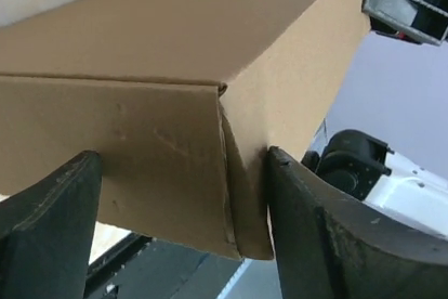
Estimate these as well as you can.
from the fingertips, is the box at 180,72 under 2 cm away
No.
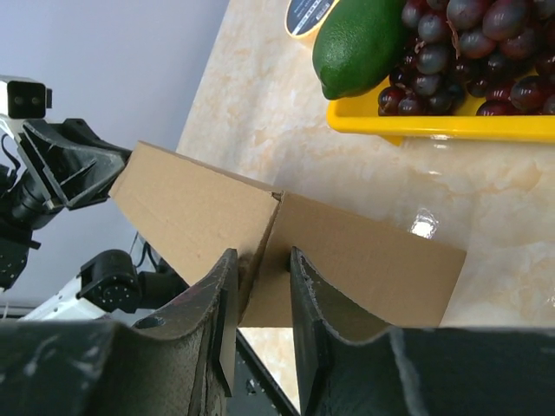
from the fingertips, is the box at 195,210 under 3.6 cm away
No.
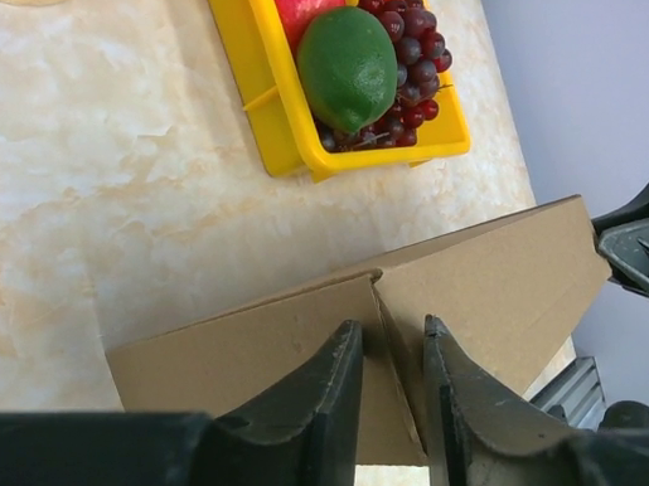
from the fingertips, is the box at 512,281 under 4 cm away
No.
